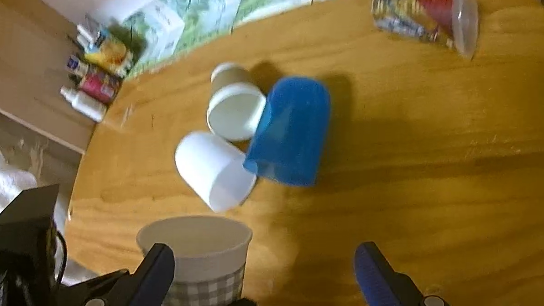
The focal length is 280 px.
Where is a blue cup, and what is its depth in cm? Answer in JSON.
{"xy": [285, 150], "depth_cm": 23.1}
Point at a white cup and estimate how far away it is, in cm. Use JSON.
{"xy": [211, 164], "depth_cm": 26.6}
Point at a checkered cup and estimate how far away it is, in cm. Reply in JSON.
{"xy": [198, 280], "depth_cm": 13.8}
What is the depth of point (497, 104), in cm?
19.7
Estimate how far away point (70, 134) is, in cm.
54.1
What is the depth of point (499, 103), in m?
0.20
